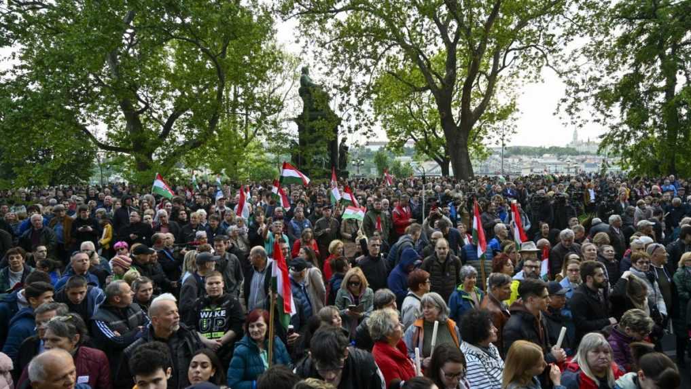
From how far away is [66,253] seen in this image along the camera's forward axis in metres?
11.9

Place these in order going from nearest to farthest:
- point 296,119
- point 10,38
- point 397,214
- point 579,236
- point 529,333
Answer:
1. point 529,333
2. point 579,236
3. point 397,214
4. point 10,38
5. point 296,119

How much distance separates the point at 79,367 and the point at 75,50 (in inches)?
747

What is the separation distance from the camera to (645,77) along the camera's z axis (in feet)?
85.2

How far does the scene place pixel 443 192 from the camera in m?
20.3

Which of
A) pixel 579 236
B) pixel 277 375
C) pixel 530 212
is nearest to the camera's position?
pixel 277 375

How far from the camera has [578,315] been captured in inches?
234

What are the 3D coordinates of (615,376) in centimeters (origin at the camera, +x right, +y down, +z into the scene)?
(213, 143, 450)

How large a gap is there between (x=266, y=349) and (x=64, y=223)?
870 cm

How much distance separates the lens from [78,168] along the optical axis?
151 ft

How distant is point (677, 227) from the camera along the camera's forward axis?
12.7 meters

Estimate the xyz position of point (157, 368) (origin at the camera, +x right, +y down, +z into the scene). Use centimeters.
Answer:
(-127, 118, 387)

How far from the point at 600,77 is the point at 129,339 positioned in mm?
26140

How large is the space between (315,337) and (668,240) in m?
10.9

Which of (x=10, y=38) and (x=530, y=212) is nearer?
(x=530, y=212)

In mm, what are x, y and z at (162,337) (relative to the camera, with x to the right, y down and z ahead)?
(-1527, 1188, 4750)

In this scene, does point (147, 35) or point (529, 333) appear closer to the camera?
point (529, 333)

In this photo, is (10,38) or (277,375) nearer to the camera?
(277,375)

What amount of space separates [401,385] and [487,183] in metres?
23.8

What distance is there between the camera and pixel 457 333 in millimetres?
5312

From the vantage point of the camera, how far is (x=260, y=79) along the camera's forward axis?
25.7 meters

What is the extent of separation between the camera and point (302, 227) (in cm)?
1226

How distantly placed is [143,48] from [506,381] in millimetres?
22633
